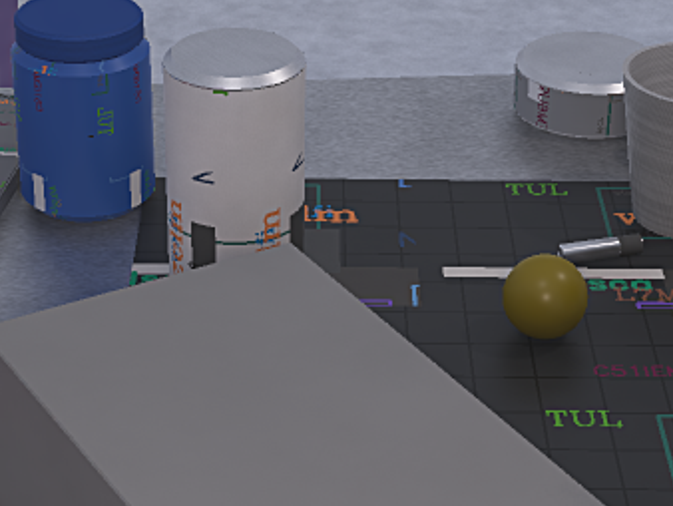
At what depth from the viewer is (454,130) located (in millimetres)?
1122

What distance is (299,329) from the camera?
764 millimetres

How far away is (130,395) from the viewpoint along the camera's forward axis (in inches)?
28.38

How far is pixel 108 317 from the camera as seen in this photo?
2.525ft

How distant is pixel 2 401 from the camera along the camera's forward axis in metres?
0.756

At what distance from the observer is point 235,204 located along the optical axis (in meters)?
0.906
